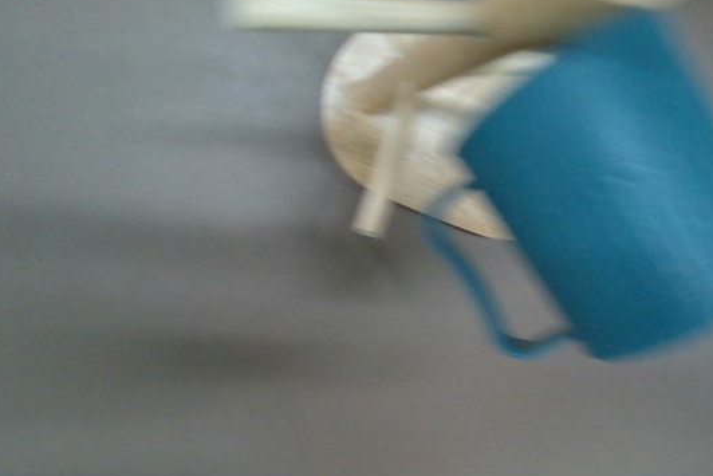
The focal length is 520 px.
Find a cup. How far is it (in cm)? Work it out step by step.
Location: (606, 161)
Endpoints: (522, 84), (664, 344)
Apparent span = √((664 - 522)² + (344 - 84)²) = 296 px
Actual span ≈ 9.0 cm
Depth = focal length × actual span / apparent span = 520 × 9.0 / 296 = 15.8 cm
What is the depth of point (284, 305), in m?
0.401
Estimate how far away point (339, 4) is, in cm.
15.6
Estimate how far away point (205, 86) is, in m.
0.348
